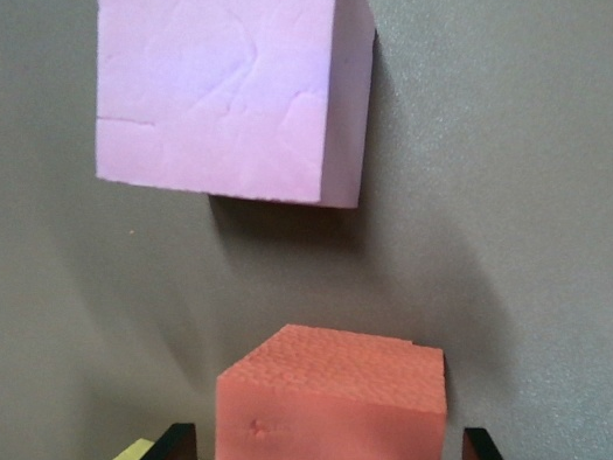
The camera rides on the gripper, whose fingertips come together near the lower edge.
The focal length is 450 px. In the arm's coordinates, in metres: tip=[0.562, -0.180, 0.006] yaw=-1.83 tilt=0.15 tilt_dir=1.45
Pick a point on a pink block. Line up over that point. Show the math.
Pink block: pixel (227, 95)
Spot straight below the gripper: (330, 450)
Error right in the image ≈ -0.011 m
Error up in the image ≈ 0.112 m
Image right, in the arm's axes = (cos(yaw), sin(yaw)) = (cos(-1.83), sin(-1.83)) = (-0.256, -0.967)
Image up, in the arm's axes = (-sin(yaw), cos(yaw)) = (0.967, -0.256)
Move = error right × image right + error up × image up = -0.011 × (-0.256, -0.967) + 0.112 × (0.967, -0.256) = (0.111, -0.018) m
Goal = tip + move = (0.562, -0.180) + (0.111, -0.018) = (0.673, -0.198) m
Length of the move = √(0.111² + (-0.018)²) = 0.112 m
Lined up already (within 0.02 m)? 0.112 ≥ 0.02, so no
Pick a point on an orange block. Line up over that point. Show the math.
Orange block: pixel (331, 445)
Spot straight below the gripper: (330, 450)
Error right in the image ≈ 0.011 m
Error up in the image ≈ 0.026 m
Image right, in the arm's axes = (cos(yaw), sin(yaw)) = (cos(-1.83), sin(-1.83)) = (-0.256, -0.967)
Image up, in the arm's axes = (-sin(yaw), cos(yaw)) = (0.967, -0.256)
Move = error right × image right + error up × image up = 0.011 × (-0.256, -0.967) + 0.026 × (0.967, -0.256) = (0.022, -0.017) m
Goal = tip + move = (0.562, -0.180) + (0.022, -0.017) = (0.584, -0.197) m
Length of the move = √(0.022² + (-0.017)²) = 0.028 m
Lined up already (within 0.02 m)? 0.028 ≥ 0.02, so no
